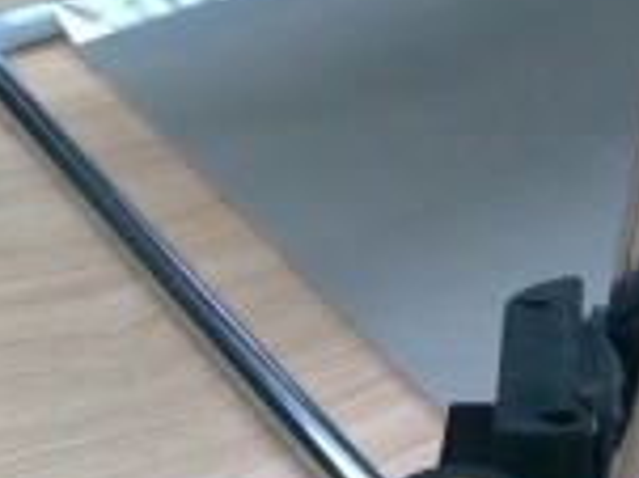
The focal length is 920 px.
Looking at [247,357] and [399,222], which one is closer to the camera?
[247,357]

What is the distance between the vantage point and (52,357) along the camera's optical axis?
0.725ft

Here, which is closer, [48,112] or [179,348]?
[179,348]

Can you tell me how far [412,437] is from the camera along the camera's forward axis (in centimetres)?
19.6

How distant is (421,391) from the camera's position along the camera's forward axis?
0.205 metres

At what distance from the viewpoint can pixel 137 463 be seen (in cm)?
19.8

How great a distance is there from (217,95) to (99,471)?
0.132 m

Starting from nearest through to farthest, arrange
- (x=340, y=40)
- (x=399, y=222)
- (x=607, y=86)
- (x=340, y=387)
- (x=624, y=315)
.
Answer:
(x=624, y=315), (x=340, y=387), (x=399, y=222), (x=607, y=86), (x=340, y=40)

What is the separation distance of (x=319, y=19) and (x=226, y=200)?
3.79 inches

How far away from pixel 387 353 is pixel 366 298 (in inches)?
0.72

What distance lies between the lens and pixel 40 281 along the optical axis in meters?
0.239

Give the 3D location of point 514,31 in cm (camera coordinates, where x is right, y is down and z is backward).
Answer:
(6.7, -7.2, -31.4)

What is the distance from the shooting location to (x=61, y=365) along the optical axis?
21.9cm

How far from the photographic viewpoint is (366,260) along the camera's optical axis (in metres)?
0.237

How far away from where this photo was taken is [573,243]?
23.7 centimetres

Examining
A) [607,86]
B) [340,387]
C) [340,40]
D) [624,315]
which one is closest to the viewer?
[624,315]

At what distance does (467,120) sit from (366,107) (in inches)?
1.22

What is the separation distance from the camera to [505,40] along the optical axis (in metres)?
0.311

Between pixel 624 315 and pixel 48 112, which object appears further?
pixel 48 112

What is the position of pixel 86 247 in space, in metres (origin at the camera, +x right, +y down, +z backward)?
(-0.056, 0.003, -0.248)

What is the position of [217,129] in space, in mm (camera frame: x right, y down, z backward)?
(-27, -31, -280)

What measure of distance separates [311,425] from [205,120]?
0.382ft

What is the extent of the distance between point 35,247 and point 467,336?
0.360 ft
